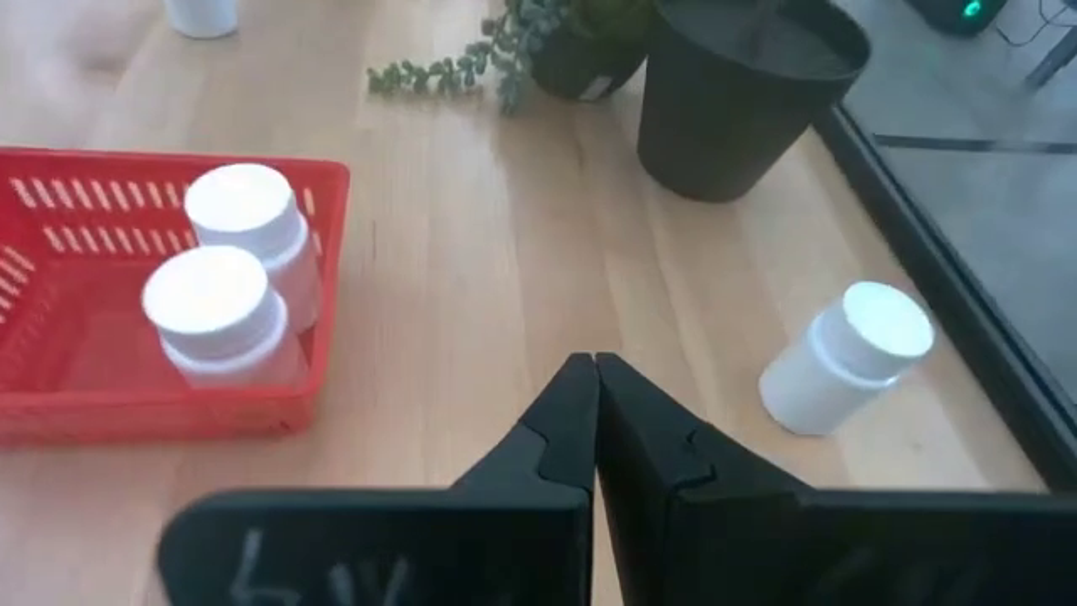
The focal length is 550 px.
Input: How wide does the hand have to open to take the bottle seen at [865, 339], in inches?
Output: 1.5
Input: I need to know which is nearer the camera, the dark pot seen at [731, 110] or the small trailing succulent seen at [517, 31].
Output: dark pot
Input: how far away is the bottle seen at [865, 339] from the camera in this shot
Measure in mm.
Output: 208
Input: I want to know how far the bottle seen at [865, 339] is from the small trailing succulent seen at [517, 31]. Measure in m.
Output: 0.270
